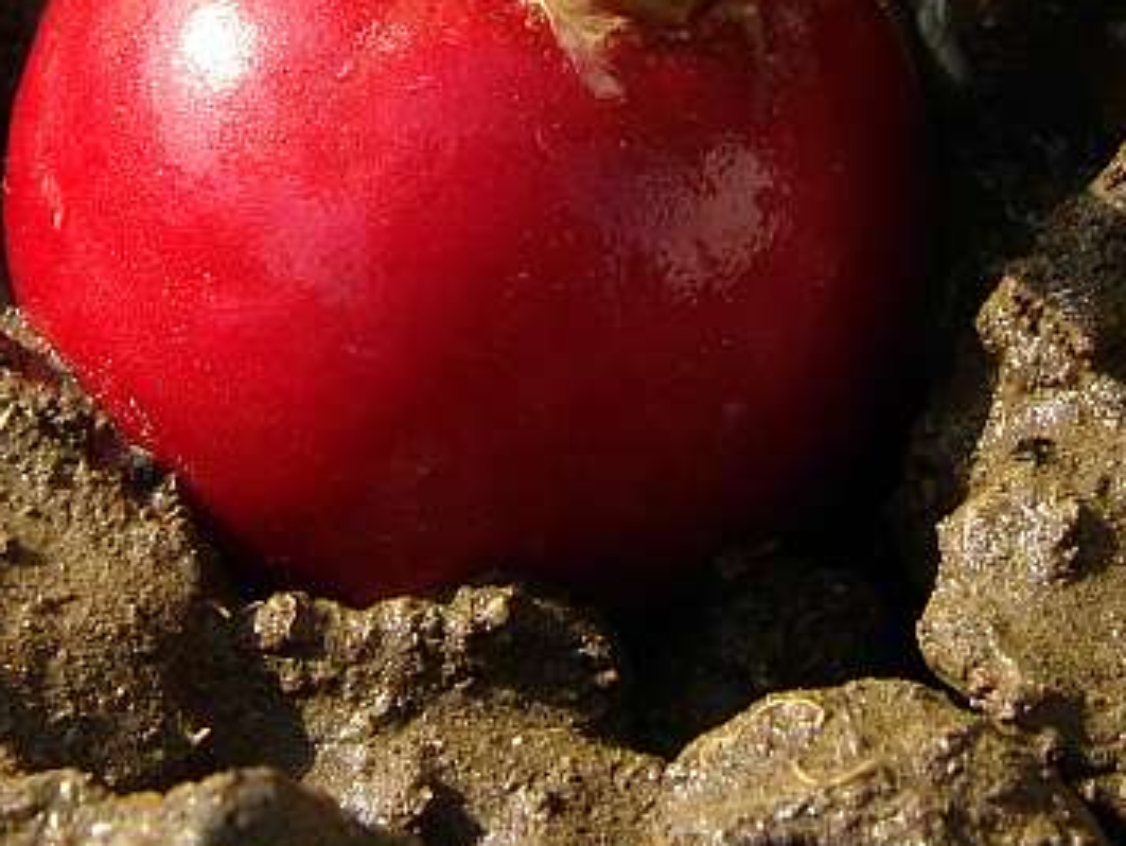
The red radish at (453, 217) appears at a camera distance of 14 cm.
